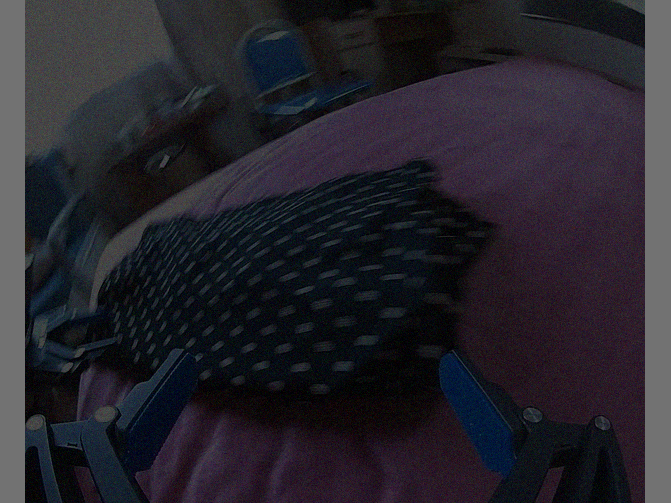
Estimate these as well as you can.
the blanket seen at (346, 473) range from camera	13 cm
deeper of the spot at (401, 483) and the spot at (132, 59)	The spot at (132, 59)
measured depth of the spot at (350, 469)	13 cm
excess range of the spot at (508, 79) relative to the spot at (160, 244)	28 cm
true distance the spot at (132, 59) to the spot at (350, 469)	204 cm
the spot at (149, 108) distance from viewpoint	125 cm
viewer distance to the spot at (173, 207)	48 cm
